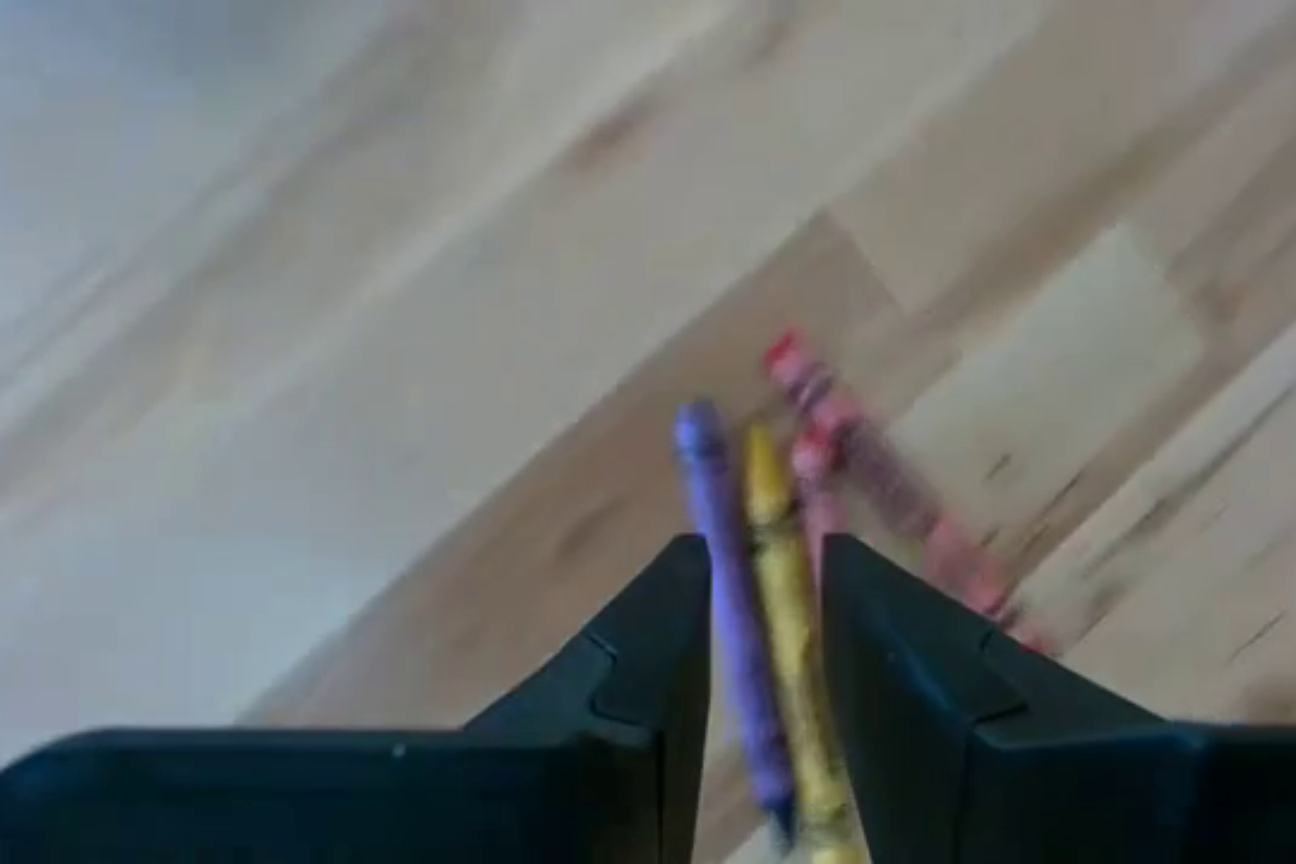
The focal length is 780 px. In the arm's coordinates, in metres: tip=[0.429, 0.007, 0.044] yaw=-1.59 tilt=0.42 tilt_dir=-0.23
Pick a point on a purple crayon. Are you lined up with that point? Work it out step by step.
Purple crayon: pixel (730, 598)
Where the gripper would land: (727, 547)
Offset right in the picture: about 0.001 m
Offset up in the picture: about -0.010 m
Picture right, in the arm's axes = (cos(yaw), sin(yaw)) = (cos(-1.59), sin(-1.59)) = (-0.019, -1.000)
Picture up, in the arm's axes = (-sin(yaw), cos(yaw)) = (1.000, -0.019)
Move = offset right * picture right + offset up * picture up = 0.001 * (-0.019, -1.000) + (-0.010) * (1.000, -0.019) = (-0.010, -0.001) m
Goal = tip + move = (0.429, 0.007) + (-0.010, -0.001) = (0.419, 0.006) m
Length of the move = sqrt((-0.010)^2 + (-0.001)^2) = 0.010 m
Lined up (within 0.02 m)? 0.010 < 0.02, so yes
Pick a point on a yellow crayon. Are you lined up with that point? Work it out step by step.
Yellow crayon: pixel (781, 627)
Where the gripper would land: (727, 547)
Offset right in the picture: about 0.011 m
Offset up in the picture: about -0.016 m
Picture right, in the arm's axes = (cos(yaw), sin(yaw)) = (cos(-1.59), sin(-1.59)) = (-0.019, -1.000)
Picture up, in the arm's axes = (-sin(yaw), cos(yaw)) = (1.000, -0.019)
Move = offset right * picture right + offset up * picture up = 0.011 * (-0.019, -1.000) + (-0.016) * (1.000, -0.019) = (-0.016, -0.011) m
Goal = tip + move = (0.429, 0.007) + (-0.016, -0.011) = (0.413, -0.004) m
Length of the move = sqrt((-0.016)^2 + (-0.011)^2) = 0.019 m
Lined up (within 0.02 m)? 0.019 < 0.02, so yes
